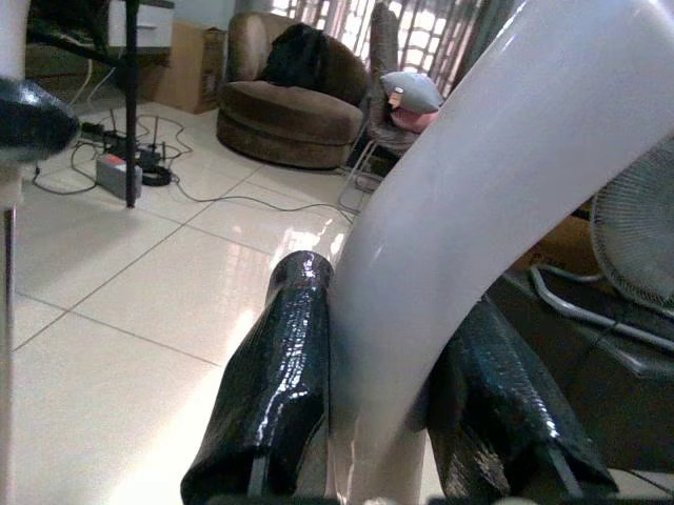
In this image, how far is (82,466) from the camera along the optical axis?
68.1cm

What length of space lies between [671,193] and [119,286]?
3.984ft

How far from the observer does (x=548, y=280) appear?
101.1 centimetres

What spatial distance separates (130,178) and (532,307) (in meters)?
1.180

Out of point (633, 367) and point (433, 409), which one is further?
point (633, 367)

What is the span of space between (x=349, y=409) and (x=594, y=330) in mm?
1005

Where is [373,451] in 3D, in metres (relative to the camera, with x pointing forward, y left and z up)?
(0.074, -0.006, -0.035)

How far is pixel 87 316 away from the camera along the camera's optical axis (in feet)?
3.044

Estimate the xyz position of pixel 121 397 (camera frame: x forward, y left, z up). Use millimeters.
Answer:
(799, 404, -275)

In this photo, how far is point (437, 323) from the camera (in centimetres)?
6.2

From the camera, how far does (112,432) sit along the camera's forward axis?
0.739m

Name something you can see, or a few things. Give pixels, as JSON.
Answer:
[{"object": "dustpan handle", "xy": [495, 199]}]

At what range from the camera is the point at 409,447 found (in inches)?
3.00

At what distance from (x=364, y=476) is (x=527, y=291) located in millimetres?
1004

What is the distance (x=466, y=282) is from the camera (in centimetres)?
6.1

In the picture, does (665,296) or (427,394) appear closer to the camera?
(427,394)

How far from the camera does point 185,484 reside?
6.1 cm
